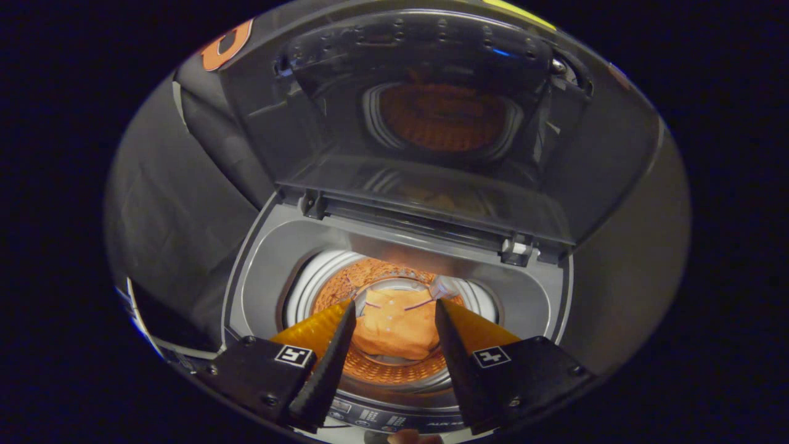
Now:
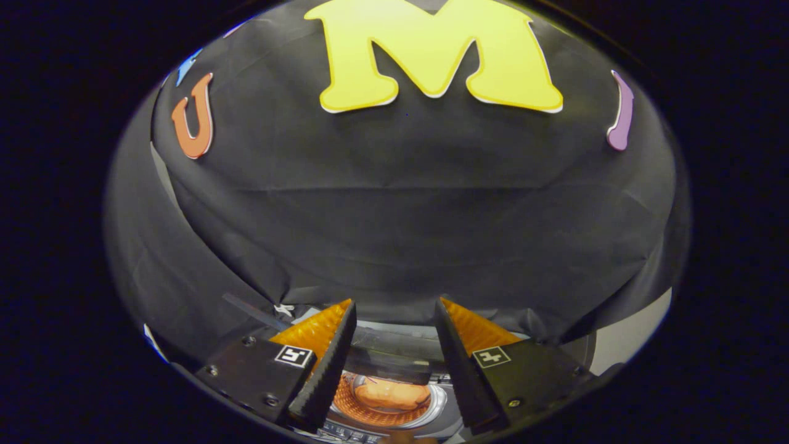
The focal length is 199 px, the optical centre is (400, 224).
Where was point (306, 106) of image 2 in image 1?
out of view
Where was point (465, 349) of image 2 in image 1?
on the gripper
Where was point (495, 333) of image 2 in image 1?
on the gripper
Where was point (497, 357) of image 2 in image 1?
on the gripper
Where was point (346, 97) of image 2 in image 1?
out of view
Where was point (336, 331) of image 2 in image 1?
on the gripper
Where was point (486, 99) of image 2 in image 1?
out of view
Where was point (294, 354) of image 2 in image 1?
on the gripper
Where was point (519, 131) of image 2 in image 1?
out of view
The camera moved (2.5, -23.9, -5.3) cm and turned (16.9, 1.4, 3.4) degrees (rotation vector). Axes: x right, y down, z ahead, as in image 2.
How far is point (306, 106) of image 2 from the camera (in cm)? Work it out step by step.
Match in image 1: out of view, so can't triangulate
Depth by eye ≈ 25.0 cm
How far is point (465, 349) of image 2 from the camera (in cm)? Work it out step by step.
Match in image 1: it moves with the camera, so can't triangulate
Depth by eye ≈ 7.6 cm
